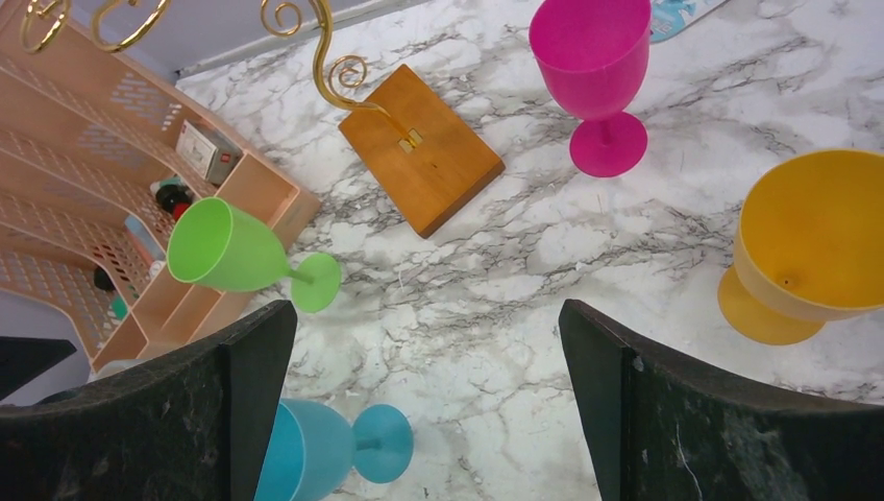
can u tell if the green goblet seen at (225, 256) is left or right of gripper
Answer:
left
